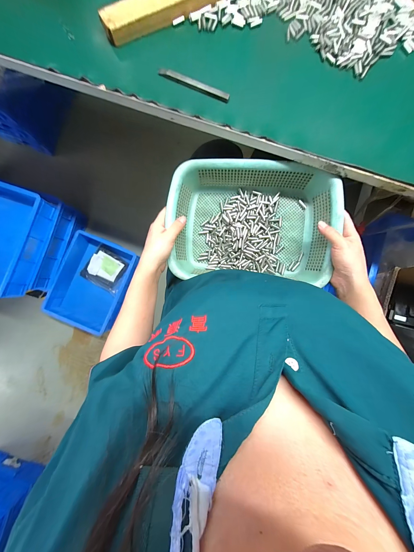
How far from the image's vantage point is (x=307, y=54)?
34.3 centimetres

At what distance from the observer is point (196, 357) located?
0.608ft

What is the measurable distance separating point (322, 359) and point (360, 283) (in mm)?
218

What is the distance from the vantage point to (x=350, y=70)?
343 millimetres

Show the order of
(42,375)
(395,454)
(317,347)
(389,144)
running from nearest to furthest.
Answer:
(395,454), (317,347), (389,144), (42,375)

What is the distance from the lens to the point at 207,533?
0.393 feet

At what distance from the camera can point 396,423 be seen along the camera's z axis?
0.15 m

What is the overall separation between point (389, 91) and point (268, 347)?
46.3cm

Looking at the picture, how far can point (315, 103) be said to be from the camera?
13.44 inches

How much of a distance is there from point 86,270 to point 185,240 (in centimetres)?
81.7

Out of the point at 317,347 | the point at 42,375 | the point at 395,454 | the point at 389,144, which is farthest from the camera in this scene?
the point at 42,375

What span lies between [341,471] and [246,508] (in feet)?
0.21

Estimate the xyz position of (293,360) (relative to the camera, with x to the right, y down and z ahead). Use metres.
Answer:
(0.073, 0.071, 0.177)

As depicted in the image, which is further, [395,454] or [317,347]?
[317,347]

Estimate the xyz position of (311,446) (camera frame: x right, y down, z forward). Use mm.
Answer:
(69, 112, 138)

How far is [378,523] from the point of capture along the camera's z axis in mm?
117

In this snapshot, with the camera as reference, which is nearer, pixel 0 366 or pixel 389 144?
pixel 389 144

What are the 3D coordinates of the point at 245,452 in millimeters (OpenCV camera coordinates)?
(26, 118, 140)

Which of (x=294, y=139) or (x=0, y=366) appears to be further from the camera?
(x=0, y=366)

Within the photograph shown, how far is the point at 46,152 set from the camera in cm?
107.2

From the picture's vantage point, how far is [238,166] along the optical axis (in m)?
0.37

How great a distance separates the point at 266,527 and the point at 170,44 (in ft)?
1.92

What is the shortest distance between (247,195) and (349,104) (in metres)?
0.21
